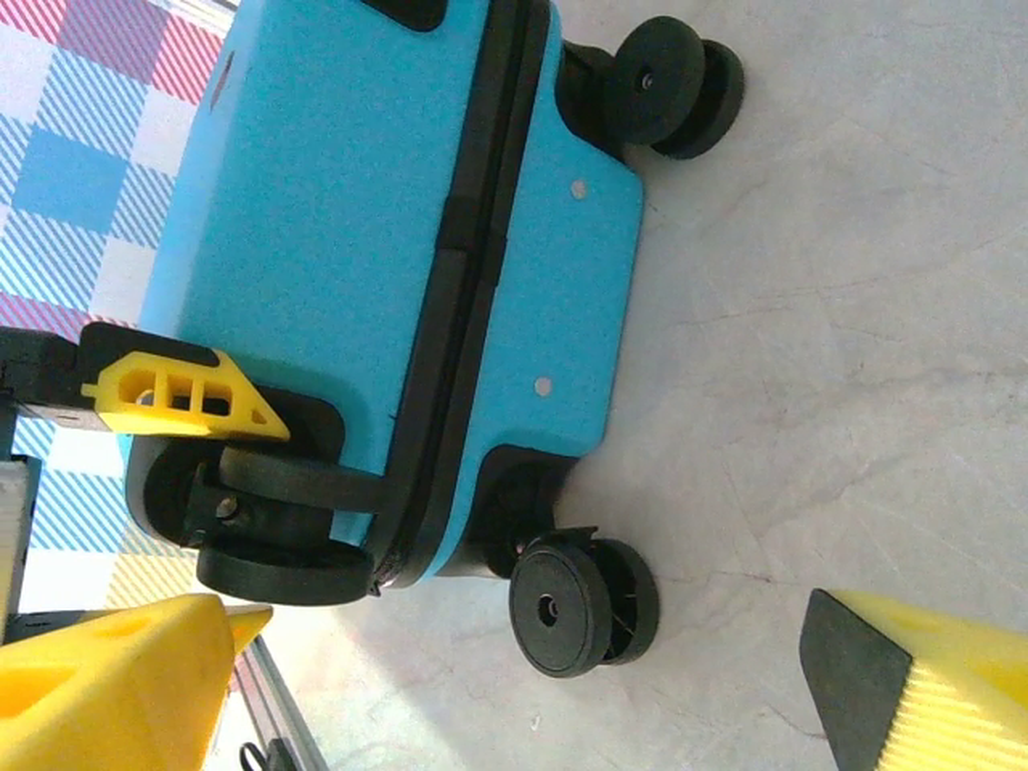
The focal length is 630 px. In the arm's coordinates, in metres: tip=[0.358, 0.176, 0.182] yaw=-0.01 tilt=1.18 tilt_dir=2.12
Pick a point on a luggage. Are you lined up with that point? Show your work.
Luggage: pixel (338, 209)
Spot straight below the gripper: (968, 650)
Gap right in the picture ≈ -0.117 m
Gap up in the picture ≈ 0.162 m
Picture right, in the arm's axes = (cos(yaw), sin(yaw)) = (cos(-0.01), sin(-0.01)) = (1.000, -0.010)
Picture up, in the arm's axes = (-sin(yaw), cos(yaw)) = (0.010, 1.000)
Move = gap right * picture right + gap up * picture up = -0.117 * (1.000, -0.010) + 0.162 * (0.010, 1.000) = (-0.115, 0.163) m
Goal = tip + move = (0.358, 0.176) + (-0.115, 0.163) = (0.243, 0.339) m
Length of the move = sqrt((-0.115)^2 + 0.163^2) = 0.199 m
Lined up (within 0.02 m)? 0.199 >= 0.02, so no
